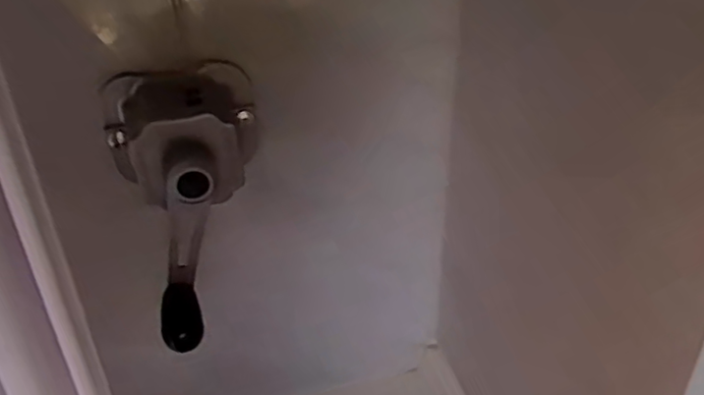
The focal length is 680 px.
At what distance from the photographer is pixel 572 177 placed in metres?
0.678

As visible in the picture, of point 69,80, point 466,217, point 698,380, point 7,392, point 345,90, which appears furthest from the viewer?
point 7,392

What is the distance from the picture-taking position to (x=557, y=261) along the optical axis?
2.498 ft

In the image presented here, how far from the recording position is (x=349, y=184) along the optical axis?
663 millimetres

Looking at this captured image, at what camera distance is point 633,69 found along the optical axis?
0.586m

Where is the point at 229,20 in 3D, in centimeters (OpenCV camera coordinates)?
(-9.3, -13.5, 51.6)

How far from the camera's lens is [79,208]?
57.1 centimetres

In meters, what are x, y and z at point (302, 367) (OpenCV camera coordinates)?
(-0.055, 0.190, 0.755)

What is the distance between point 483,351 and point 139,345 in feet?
1.370

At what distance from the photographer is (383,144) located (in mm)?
636

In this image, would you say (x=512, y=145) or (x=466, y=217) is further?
(x=466, y=217)

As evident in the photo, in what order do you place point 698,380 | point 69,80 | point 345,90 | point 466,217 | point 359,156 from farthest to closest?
point 466,217 > point 359,156 > point 345,90 > point 69,80 > point 698,380

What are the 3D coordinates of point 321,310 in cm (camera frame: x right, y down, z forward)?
(-3.4, 12.4, 74.2)

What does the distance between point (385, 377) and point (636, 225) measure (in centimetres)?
32.3

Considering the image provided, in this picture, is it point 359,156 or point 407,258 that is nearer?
point 359,156

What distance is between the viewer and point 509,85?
585mm

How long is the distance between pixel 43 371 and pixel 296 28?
0.747 metres

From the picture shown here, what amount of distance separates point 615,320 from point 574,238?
13.7 cm

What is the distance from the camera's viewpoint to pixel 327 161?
63.4 centimetres

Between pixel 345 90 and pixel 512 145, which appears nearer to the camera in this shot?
pixel 345 90

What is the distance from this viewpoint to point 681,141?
651mm

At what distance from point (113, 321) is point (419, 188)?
0.330m

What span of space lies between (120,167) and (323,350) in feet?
1.064
